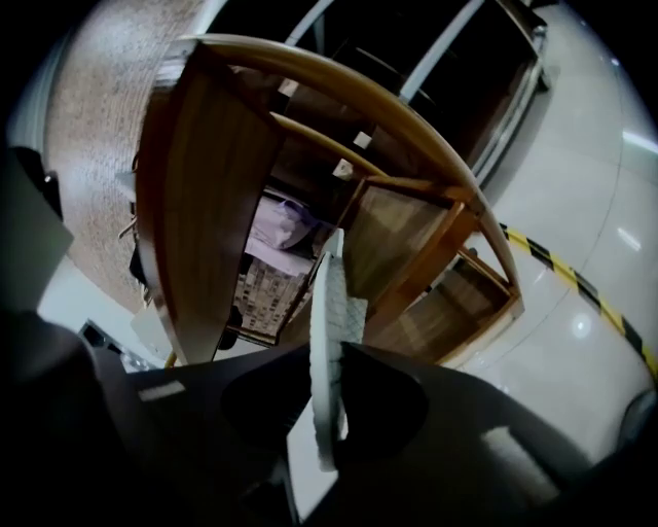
Estimate the camera's range to the surface at (356, 203). Somewhere near 34.5 cm.
What's the distance to the surface at (388, 251) from the camera position? Somewhere near 17.9 cm.
Check whether the surface at (306, 255) lies at a greater depth than the surface at (248, 287). Answer yes or no. No.
How far into the scene is the surface at (287, 286), counting from the camera? 110.2 cm, roughly.
Please report the distance between the lens and the surface at (432, 244). It's 10.3 cm away.
If I'm looking through this camera, how far away is the surface at (435, 249)? Somewhere near 10.2 cm.
